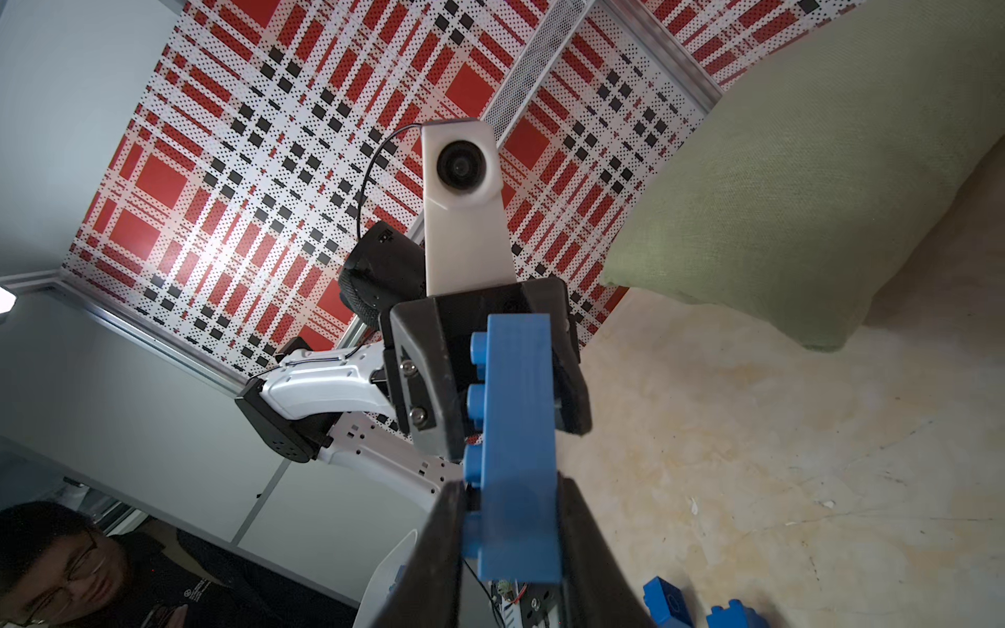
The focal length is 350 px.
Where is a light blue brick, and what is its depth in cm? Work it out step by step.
Location: (516, 434)
Opposite edges: (465, 451), (555, 449)
Span in pixels = sqrt((555 - 465)**2 + (451 - 449)**2) = 90 px
Actual span ~ 2.6 cm
Distance from the camera = focal length * actual span / span in pixels = 350 * 2.6 / 90 = 10.1 cm
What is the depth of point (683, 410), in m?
0.453
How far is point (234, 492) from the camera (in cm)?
86.2
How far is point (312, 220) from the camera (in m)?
0.701
